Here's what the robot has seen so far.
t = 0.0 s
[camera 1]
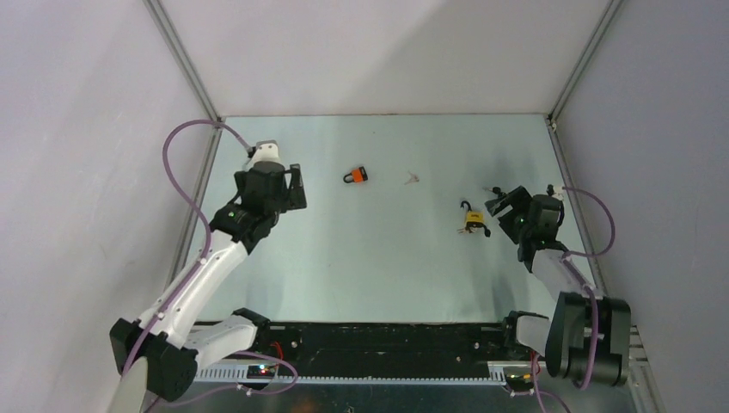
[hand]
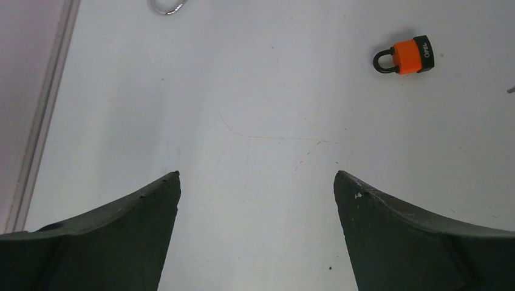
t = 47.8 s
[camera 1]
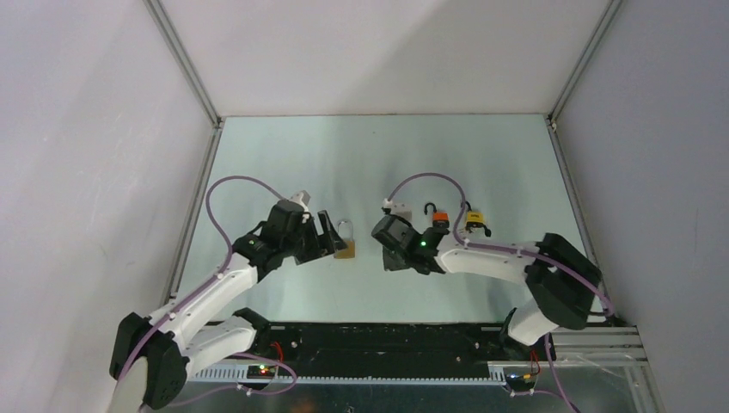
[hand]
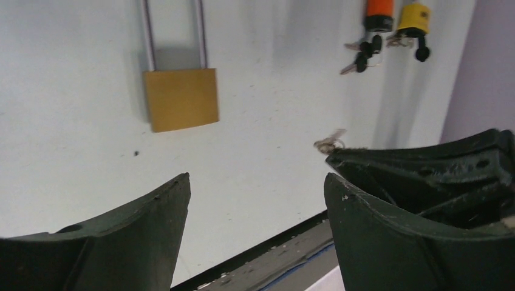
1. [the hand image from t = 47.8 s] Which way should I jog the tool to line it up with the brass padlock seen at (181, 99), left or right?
Left, judging by the image.
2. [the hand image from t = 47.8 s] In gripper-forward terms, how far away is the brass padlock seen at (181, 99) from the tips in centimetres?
Roughly 7.4 cm.
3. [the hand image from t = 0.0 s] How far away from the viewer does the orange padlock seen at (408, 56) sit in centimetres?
I'd say 33.9 cm.
